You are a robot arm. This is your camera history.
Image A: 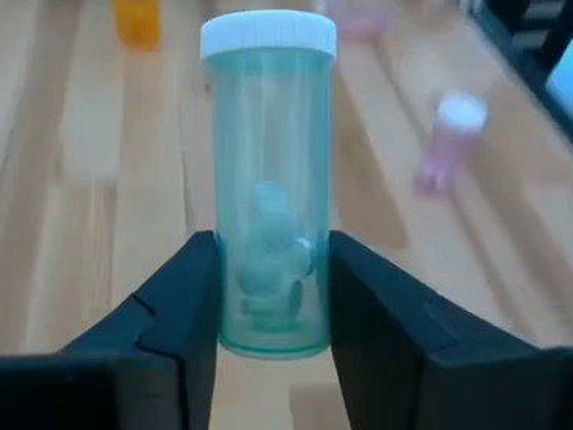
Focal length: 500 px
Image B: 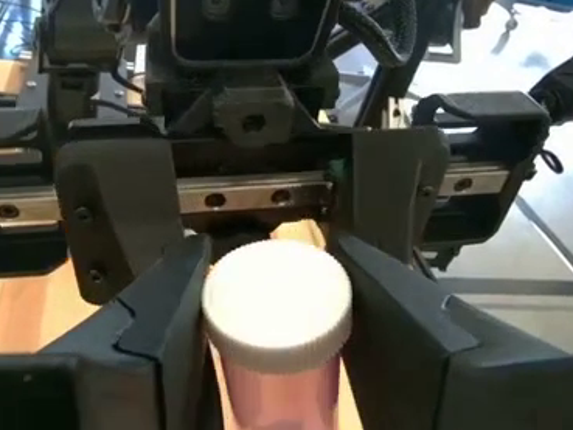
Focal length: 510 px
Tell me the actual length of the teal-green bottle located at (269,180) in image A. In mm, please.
66 mm

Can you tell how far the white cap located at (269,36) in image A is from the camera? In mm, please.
95 mm

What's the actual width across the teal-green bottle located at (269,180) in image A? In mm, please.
23 mm

